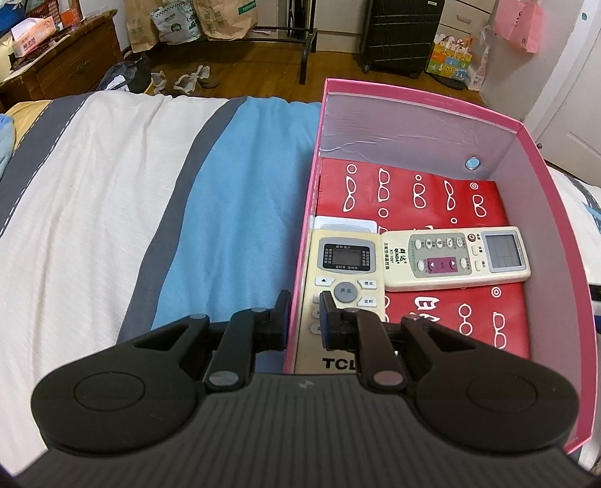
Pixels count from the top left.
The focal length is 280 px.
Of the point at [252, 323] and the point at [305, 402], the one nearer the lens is the point at [305, 402].
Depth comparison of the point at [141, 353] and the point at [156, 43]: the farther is the point at [156, 43].
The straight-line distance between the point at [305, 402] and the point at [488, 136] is 11.3 inches.
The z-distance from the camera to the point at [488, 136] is 8.9 inches.
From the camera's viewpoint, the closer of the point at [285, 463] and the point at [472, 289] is the point at [285, 463].
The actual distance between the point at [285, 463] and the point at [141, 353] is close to 1.9 inches.
